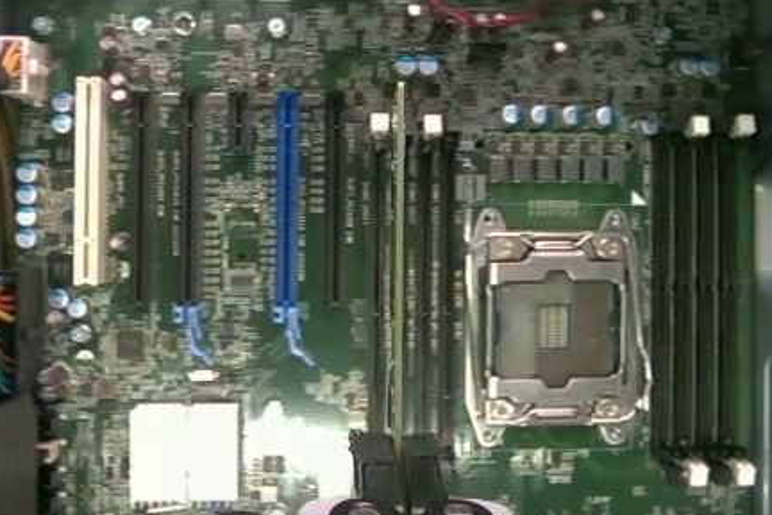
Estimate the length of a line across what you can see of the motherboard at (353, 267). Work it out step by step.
Actual size ≈ 30.8 cm
Opposite edges: (46, 271), (749, 262)
Size in pixels = √((749 − 46)² + (271 − 262)²) = 703 px
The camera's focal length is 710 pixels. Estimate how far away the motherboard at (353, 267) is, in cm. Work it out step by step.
Distance from the camera = focal length × actual size ÷ size in pixels = 710 × 30.8 ÷ 703 = 31.1 cm
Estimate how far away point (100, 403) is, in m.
0.30
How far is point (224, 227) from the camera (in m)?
0.31
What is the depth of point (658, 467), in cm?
31.1
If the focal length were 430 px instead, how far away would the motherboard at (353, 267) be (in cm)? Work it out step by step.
Distance from the camera = focal length × actual size ÷ size in pixels = 430 × 30.8 ÷ 703 = 18.8 cm
